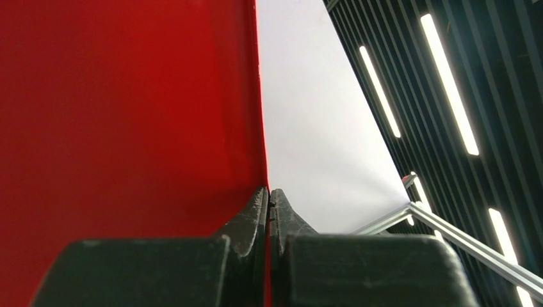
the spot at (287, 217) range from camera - 96 mm
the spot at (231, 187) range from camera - 152 mm
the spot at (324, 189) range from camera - 926 mm
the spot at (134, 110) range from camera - 150 mm
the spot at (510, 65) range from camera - 1635 mm
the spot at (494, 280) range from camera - 2697 mm
